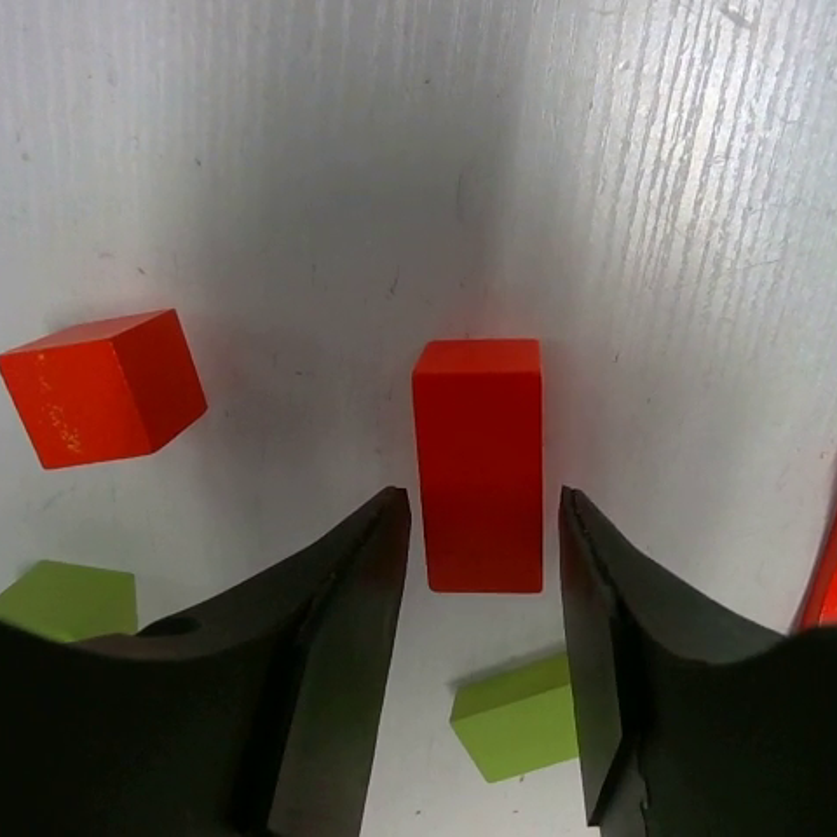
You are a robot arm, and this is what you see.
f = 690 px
Q1. With y pointing up, when moving the mouse from the red block located at (478, 387) to the lime-green block located at (513, 722), is the vertical offset negative or positive?
(A) positive
(B) negative
A1. B

Q2. Suppose the image is mirrored top-to-bottom; is the lime-green block located at (513, 722) then positioned lower in it than the red block located at (478, 387)?
(A) yes
(B) no
A2. B

